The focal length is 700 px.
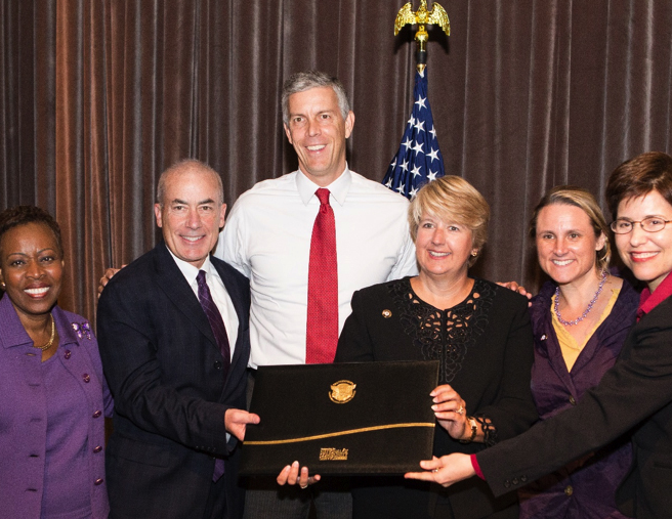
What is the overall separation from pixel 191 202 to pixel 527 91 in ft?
7.45

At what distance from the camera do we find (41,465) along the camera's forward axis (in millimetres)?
2217

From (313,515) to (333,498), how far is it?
5.42ft

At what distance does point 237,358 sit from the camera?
255 centimetres

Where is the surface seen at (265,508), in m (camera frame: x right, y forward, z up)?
(-0.25, 2.51, -0.90)

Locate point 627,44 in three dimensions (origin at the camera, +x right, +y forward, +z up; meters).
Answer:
(1.60, 3.84, 1.18)

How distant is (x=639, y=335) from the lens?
75.0 inches

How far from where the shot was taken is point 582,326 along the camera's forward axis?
2.39 m

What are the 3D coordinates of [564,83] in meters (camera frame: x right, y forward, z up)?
(1.28, 3.91, 0.99)

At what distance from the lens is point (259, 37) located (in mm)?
4306

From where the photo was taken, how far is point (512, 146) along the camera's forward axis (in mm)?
3990

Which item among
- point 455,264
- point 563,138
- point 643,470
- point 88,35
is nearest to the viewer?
point 643,470

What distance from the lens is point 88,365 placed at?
2.41 meters

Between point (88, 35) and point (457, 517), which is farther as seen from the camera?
point (88, 35)

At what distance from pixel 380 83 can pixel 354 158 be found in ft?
1.51

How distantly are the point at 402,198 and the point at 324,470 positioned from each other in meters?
1.34

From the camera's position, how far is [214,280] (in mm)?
2700

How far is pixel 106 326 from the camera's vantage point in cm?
238

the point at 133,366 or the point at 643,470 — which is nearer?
the point at 643,470

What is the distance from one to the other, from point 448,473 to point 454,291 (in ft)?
2.15

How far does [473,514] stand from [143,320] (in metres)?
1.24

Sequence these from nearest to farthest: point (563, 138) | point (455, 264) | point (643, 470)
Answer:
point (643, 470)
point (455, 264)
point (563, 138)

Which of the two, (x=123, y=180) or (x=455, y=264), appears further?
(x=123, y=180)
